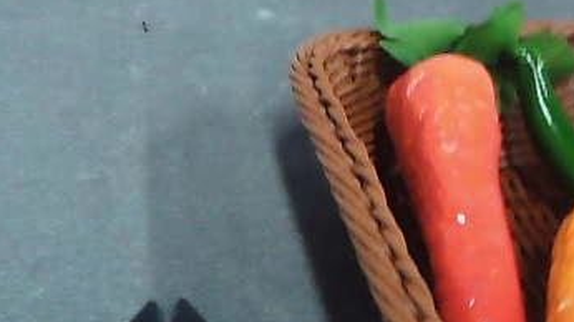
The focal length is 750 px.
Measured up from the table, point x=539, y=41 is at 0.066 m.
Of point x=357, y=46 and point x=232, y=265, point x=357, y=46 is higher.
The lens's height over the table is 0.212 m.
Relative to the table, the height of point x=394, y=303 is 0.065 m.
